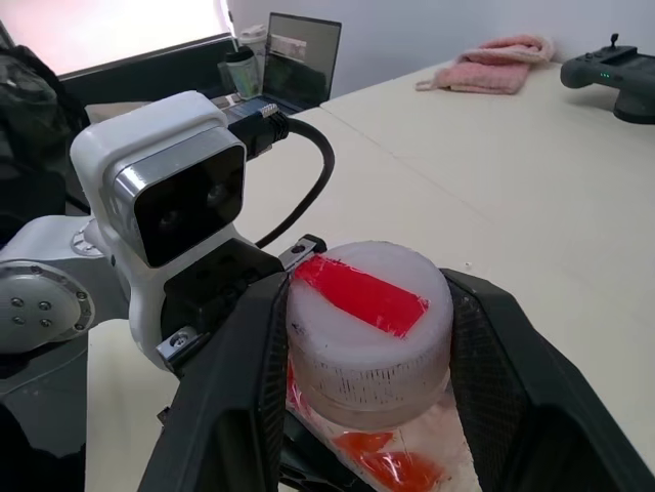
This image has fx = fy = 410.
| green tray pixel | green tray not visible |
